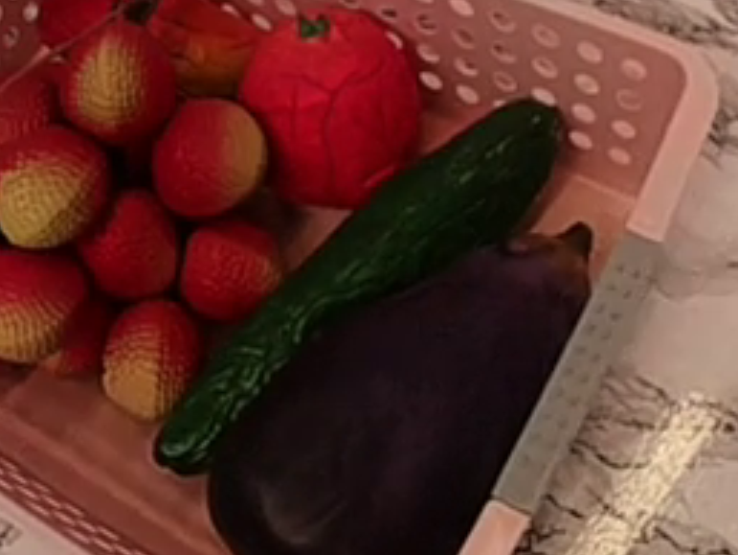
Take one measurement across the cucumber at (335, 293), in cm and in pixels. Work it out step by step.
Actual size ≈ 16.3 cm
Endpoints: (162, 426), (562, 121)
Apparent size = √((562 − 162)² + (426 − 121)²) = 503 px
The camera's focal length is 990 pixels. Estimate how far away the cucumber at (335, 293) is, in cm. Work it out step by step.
Depth = focal length × actual size ÷ apparent size = 990 × 16.3 ÷ 503 = 32.1 cm
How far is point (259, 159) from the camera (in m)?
0.31
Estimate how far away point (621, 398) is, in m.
0.32
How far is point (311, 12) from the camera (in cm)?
32.5
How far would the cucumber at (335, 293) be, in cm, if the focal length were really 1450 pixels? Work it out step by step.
Depth = focal length × actual size ÷ apparent size = 1450 × 16.3 ÷ 503 = 47.0 cm
